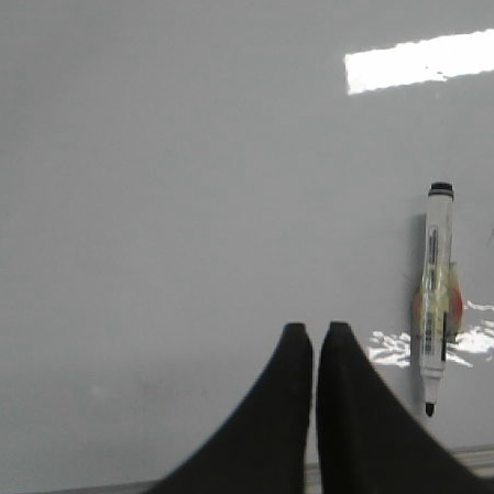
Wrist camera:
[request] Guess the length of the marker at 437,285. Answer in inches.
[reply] Roughly 5in at its longest.
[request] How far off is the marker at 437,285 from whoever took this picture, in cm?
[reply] I'd say 32cm.
